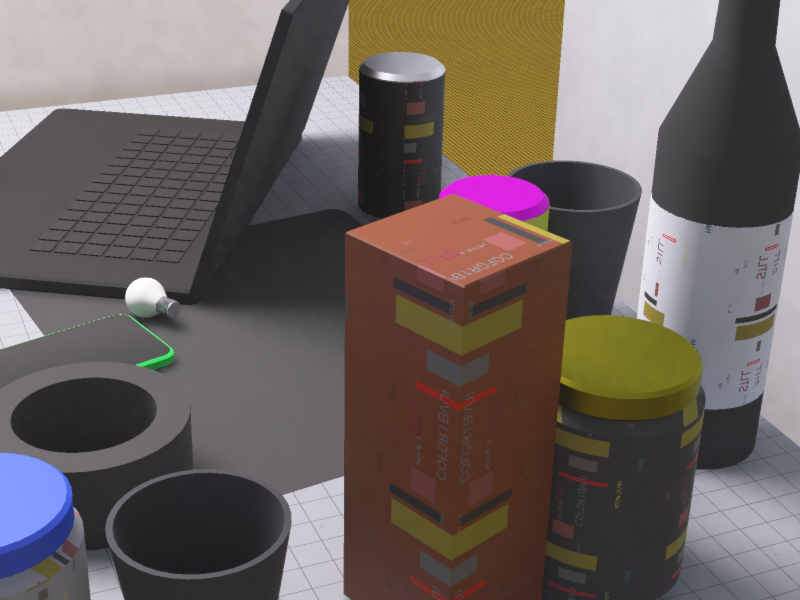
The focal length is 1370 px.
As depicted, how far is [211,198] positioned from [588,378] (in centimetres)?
52.9

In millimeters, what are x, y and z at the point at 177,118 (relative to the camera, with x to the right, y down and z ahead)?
(-203, -165, 1250)

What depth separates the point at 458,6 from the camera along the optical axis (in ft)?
16.618

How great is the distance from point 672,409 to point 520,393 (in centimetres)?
7.6

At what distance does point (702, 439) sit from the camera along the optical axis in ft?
2.527

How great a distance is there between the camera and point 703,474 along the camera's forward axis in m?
0.775

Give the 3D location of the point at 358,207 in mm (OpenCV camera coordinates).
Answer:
(-33, -75, 1107)

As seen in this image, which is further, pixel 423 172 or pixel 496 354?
pixel 423 172

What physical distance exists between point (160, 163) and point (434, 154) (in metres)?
0.243

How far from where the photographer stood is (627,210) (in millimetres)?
859

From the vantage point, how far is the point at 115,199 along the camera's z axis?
1076mm

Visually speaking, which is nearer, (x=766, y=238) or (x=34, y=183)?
(x=766, y=238)

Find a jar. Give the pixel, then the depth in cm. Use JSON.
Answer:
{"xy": [622, 460], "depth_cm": 62.1}

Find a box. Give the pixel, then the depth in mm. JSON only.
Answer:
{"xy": [450, 402], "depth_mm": 568}

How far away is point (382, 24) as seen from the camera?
482.5 centimetres

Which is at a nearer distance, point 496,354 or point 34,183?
point 496,354

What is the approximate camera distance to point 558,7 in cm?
508.4

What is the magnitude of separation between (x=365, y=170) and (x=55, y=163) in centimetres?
27.2

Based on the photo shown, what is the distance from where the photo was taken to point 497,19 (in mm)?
4917
